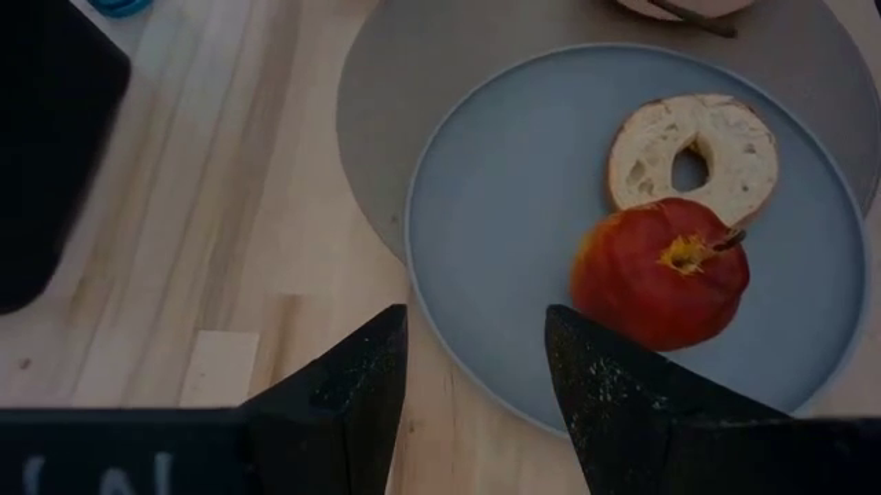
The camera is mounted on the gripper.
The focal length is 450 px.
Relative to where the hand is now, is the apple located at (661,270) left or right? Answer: right
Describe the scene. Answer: A blue-grey plate holding a cut bagel and a red fruit sits on a round grey mat on a light wooden table. Dark gripper fingers reach in from the bottom edge. A black object is at the left, and part of another item with a dark stick-like piece shows at the top.
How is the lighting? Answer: The image is rather dim, but the main objects are still clear.
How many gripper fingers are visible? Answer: Two
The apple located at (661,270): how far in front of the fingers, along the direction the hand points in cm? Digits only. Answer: 8.1
